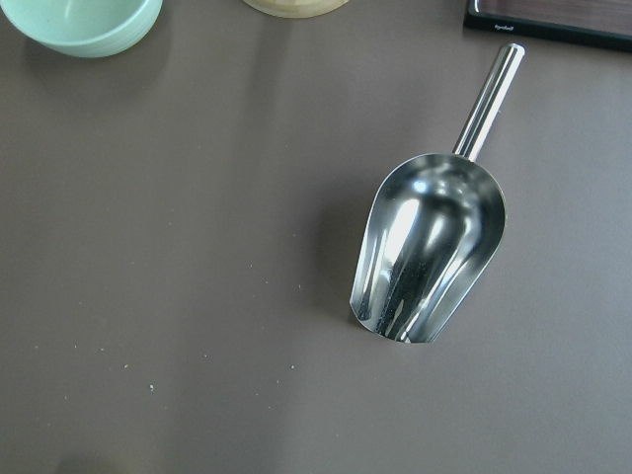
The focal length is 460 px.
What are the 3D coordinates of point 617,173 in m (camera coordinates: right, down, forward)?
(0.246, -0.051, 0.373)

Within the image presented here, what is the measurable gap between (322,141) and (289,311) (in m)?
0.145

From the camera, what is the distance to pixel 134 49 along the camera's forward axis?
409mm

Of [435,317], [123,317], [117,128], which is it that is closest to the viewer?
[435,317]

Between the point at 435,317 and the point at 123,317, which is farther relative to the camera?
the point at 123,317

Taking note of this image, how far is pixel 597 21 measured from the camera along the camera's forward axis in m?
0.390

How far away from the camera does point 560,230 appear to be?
1.205 feet

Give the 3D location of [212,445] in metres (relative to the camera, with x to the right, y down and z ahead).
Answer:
(-0.081, 0.162, 0.352)

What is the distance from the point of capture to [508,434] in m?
0.344

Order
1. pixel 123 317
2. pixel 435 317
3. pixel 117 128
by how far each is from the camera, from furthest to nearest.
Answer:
pixel 117 128 > pixel 123 317 > pixel 435 317

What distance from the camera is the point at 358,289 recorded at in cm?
34.9

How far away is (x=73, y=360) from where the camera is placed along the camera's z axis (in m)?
0.367

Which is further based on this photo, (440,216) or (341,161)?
(341,161)

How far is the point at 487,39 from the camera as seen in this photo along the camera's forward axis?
1.302ft

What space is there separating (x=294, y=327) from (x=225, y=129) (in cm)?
17.8

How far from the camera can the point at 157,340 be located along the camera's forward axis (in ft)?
1.203

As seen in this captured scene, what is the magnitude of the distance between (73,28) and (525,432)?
19.88 inches

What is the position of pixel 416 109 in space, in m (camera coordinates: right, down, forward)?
(0.084, -0.108, 0.389)

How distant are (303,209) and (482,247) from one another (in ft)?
0.469

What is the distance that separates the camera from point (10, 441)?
0.359m

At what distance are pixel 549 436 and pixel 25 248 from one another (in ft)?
1.462

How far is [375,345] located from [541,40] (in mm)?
297
